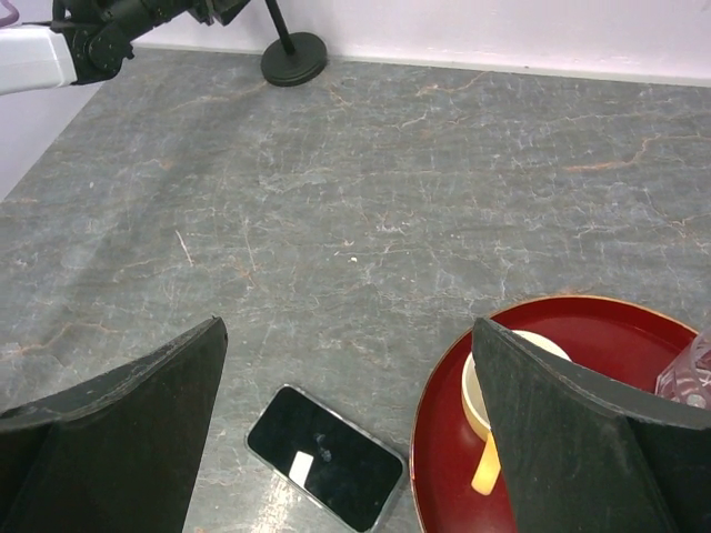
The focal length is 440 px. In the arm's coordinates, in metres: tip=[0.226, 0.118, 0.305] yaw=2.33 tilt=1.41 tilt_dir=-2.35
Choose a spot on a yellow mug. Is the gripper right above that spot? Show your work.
Yellow mug: pixel (484, 478)
Going straight down, the gripper lands at: (410, 447)
Gap right in the image ≈ 0.053 m
Gap up in the image ≈ -0.031 m
Image right, in the arm's axes = (cos(yaw), sin(yaw)) = (cos(2.33), sin(2.33)) = (-0.688, 0.725)
Image up, in the arm's axes = (-sin(yaw), cos(yaw)) = (-0.725, -0.688)
Move = gap right * image right + gap up * image up = 0.053 * (-0.688, 0.725) + (-0.031) * (-0.725, -0.688) = (-0.014, 0.060) m
New position = tip + move = (0.226, 0.118) + (-0.014, 0.060) = (0.212, 0.178) m
Distance to move = sqrt((-0.014)^2 + 0.060^2) = 0.062 m
Lined up (within 0.02 m)? 0.062 >= 0.02, so no
